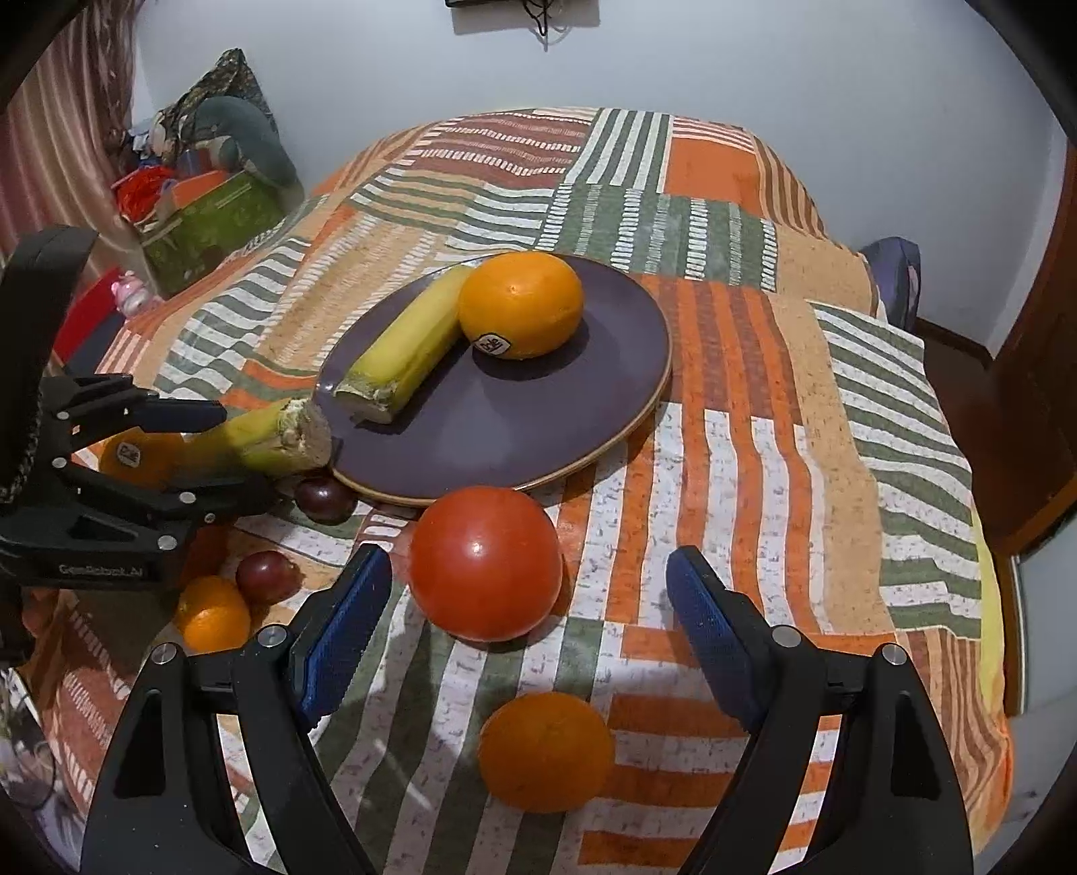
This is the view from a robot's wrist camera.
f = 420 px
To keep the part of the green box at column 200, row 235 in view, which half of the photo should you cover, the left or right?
Right.

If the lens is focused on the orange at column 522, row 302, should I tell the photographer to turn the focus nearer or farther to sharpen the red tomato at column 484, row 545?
Nearer.

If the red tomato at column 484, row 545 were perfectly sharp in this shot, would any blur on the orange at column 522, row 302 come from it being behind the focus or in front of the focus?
Behind the focus.

